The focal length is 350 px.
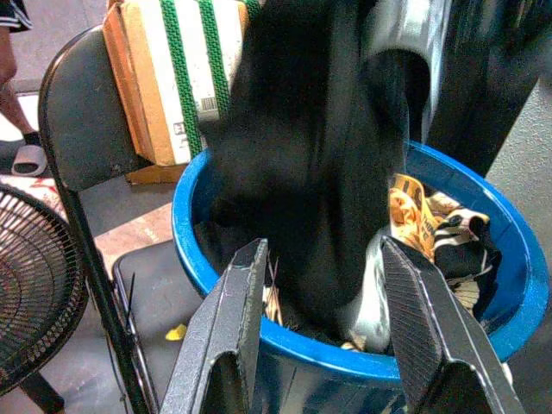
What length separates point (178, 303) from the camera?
0.55 metres

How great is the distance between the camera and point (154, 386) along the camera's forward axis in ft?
1.53

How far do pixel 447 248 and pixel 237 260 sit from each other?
0.30 metres

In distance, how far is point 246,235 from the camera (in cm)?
29.2

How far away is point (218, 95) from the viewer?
397 mm

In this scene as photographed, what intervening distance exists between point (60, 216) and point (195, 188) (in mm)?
329

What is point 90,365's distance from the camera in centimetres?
88.8

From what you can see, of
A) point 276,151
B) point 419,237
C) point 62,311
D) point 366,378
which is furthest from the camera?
point 62,311

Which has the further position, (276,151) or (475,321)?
(276,151)

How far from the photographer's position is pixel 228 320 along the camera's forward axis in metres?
0.07

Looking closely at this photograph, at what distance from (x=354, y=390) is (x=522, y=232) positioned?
233 millimetres

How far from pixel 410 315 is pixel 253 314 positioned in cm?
3.7

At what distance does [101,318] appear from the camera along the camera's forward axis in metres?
0.48

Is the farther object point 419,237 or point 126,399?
point 126,399

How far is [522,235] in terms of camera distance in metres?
0.33

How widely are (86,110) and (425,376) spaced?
0.46 m

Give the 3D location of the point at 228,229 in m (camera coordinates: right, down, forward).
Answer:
(-0.047, 0.021, 0.305)

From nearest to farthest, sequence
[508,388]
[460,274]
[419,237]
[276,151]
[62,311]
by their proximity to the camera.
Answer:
[508,388], [276,151], [460,274], [419,237], [62,311]

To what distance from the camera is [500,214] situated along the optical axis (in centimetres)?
36.3

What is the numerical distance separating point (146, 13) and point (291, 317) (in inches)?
12.61

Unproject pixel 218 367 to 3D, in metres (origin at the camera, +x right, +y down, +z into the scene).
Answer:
(-0.012, 0.031, 0.066)

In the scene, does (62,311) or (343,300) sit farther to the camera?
(62,311)

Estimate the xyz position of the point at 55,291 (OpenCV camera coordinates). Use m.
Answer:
(-0.357, 0.134, 0.544)
